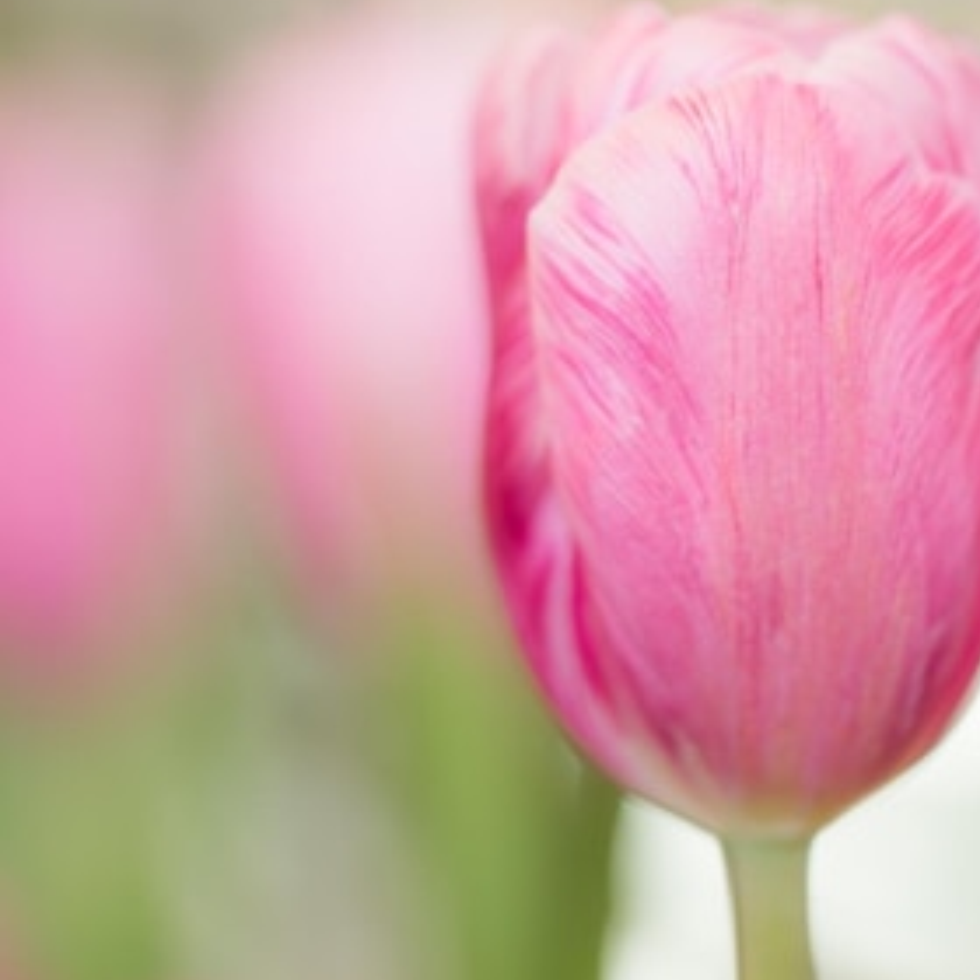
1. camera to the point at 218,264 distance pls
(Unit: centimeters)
About 37.1 cm.
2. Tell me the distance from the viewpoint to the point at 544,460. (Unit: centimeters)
About 32.1 cm.
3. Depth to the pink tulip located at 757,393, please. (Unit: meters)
About 0.312 m.
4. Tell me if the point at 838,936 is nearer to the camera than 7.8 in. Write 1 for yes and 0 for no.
0
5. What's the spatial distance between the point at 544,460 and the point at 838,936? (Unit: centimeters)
About 6.0 cm.
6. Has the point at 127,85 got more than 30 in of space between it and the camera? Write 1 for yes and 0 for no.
0
